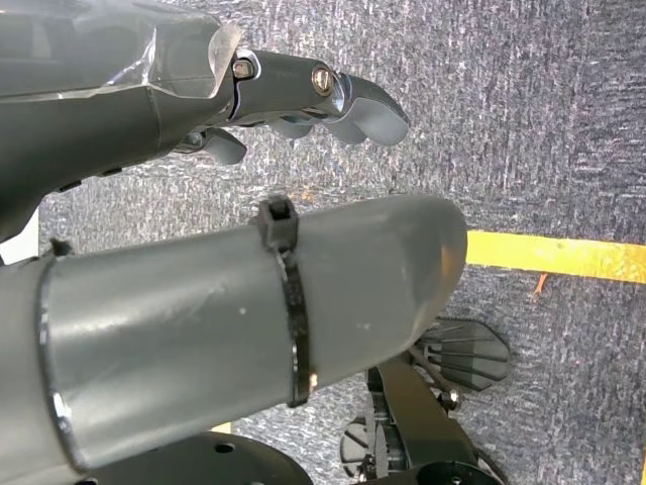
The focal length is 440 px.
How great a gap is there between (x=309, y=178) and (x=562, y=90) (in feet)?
1.186

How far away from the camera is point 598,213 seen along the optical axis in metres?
0.547

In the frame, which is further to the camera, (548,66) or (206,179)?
(206,179)

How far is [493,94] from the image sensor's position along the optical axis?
23.09 inches

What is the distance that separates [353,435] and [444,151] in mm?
458

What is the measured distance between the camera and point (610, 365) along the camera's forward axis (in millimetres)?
550

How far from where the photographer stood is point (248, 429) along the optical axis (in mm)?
791

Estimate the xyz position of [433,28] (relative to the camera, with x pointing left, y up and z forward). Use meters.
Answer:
(-0.151, 0.294, 0.610)

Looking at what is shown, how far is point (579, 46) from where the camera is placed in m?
0.544

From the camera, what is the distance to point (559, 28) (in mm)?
551

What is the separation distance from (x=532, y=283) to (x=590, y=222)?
10.0 cm

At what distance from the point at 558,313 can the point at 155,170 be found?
722 millimetres

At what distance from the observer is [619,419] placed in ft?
1.803

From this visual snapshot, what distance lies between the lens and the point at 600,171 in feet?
1.782

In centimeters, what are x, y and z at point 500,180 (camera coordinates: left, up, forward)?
(-23.2, 8.2, 58.9)

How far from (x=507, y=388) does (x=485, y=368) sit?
0.040 m

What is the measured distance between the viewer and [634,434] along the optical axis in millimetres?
545

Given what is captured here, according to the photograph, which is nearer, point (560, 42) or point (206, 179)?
point (560, 42)

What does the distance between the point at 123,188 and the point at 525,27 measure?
756mm

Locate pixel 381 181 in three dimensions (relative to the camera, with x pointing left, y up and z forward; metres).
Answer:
(-0.085, 0.091, 0.656)
